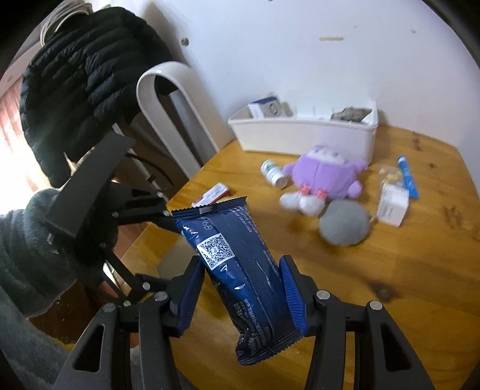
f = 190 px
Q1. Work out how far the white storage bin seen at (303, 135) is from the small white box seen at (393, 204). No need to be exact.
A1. Around 8 inches.

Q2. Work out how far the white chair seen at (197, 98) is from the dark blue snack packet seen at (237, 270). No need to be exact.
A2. Around 17 inches.

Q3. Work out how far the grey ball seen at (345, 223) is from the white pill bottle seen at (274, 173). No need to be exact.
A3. Around 6 inches.

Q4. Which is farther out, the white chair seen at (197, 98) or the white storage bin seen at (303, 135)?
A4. It would be the white chair.

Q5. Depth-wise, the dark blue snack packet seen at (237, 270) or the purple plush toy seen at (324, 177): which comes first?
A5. The nearer one is the dark blue snack packet.

